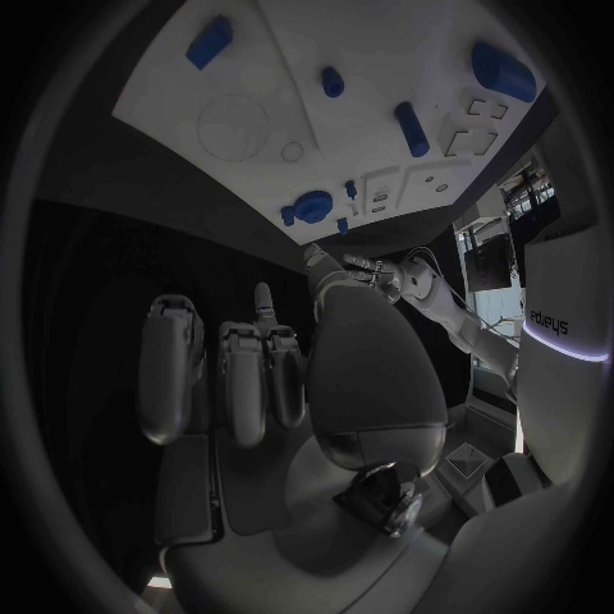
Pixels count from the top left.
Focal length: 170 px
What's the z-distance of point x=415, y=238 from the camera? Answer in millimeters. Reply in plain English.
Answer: Measured from the camera, point x=415, y=238 is 516 mm away.
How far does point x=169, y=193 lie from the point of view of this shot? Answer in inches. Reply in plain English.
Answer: Point x=169, y=193 lies at roughly 5.8 in from the camera.
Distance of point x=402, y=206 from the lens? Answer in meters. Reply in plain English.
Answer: Point x=402, y=206 sits 0.286 m from the camera.
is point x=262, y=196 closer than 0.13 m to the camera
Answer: nope
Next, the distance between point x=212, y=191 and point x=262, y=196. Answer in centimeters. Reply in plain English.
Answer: The real-world distance between point x=212, y=191 and point x=262, y=196 is approximately 6.6 cm.
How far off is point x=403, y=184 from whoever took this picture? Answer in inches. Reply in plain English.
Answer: Point x=403, y=184 has a depth from the camera of 8.6 in.
